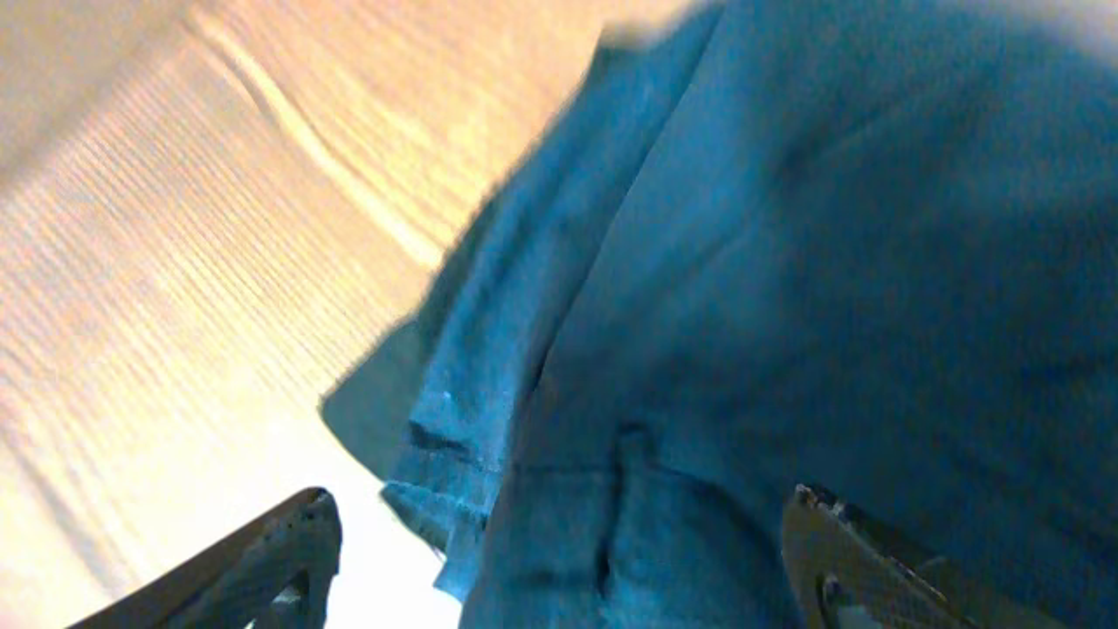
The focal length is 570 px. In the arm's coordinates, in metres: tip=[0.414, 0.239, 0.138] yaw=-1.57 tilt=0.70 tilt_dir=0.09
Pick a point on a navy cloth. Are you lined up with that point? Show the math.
Navy cloth: at (619, 407)
Going straight down, the gripper lands at: (583, 479)
Gap right in the picture ≈ 0.013 m
Gap up in the picture ≈ 0.025 m
Picture right, in the arm's axes = (cos(yaw), sin(yaw)) = (cos(-1.57), sin(-1.57)) = (0.001, -1.000)
Picture up, in the arm's axes = (-sin(yaw), cos(yaw)) = (1.000, 0.001)
Move = gap right * picture right + gap up * picture up = 0.013 * (0.001, -1.000) + 0.025 * (1.000, 0.001) = (0.025, -0.013) m
New position = tip + move = (0.414, 0.239) + (0.025, -0.013) = (0.439, 0.226) m
Distance to move = sqrt(0.025^2 + (-0.013)^2) = 0.028 m
Lined up (within 0.02 m)? 0.028 >= 0.02, so no
